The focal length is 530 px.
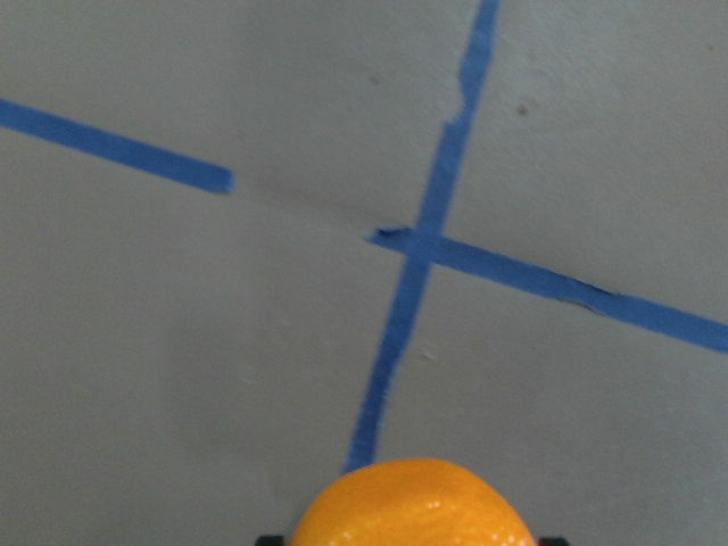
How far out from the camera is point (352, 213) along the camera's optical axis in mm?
189

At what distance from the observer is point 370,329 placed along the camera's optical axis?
18.6cm

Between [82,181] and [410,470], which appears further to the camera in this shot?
[82,181]

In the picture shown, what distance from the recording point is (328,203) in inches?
7.46

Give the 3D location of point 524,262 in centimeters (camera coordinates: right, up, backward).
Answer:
(5.7, 0.3, -18.7)

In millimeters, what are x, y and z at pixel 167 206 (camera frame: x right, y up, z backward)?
(-71, 23, -190)

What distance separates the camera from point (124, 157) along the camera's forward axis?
0.628 feet

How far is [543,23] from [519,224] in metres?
0.076

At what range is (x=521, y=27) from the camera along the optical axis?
194mm

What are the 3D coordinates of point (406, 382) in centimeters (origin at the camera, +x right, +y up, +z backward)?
(1.4, -3.9, -18.5)

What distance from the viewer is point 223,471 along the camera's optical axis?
0.183m

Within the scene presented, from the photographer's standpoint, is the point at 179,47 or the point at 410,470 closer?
the point at 410,470

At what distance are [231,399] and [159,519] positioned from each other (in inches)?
1.87

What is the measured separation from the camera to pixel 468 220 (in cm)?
18.9

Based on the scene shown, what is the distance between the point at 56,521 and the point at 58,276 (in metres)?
0.085

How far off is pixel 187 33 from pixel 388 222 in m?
0.103

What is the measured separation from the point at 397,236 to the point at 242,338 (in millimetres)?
66

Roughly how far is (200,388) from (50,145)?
105 millimetres

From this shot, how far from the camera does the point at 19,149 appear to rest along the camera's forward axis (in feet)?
0.631

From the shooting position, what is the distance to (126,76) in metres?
0.194
